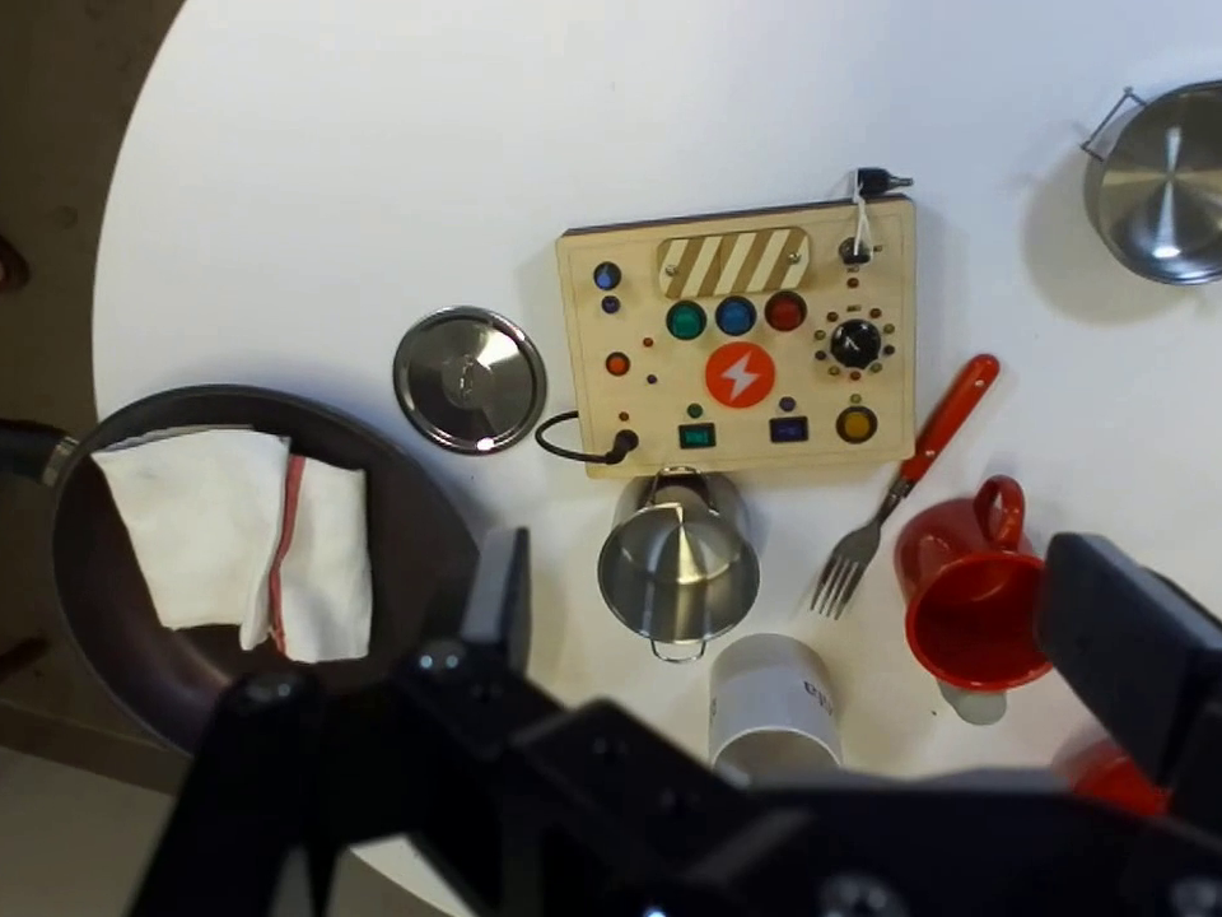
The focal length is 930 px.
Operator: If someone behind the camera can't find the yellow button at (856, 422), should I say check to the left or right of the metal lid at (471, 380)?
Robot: Right.
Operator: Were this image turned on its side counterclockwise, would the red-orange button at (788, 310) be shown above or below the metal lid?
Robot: Above.
